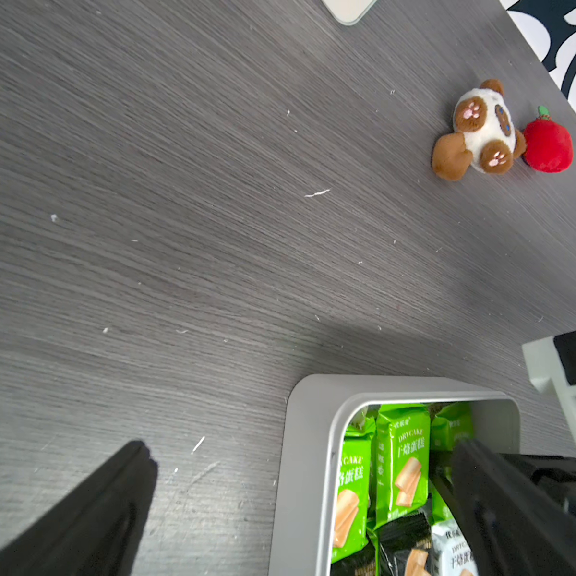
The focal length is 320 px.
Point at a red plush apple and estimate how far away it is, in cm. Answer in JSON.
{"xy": [546, 145], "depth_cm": 37.3}
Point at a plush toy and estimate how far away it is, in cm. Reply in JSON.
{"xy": [479, 133], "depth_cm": 29.9}
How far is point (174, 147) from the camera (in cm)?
19.0
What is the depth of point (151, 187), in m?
0.183
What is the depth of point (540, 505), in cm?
6.8
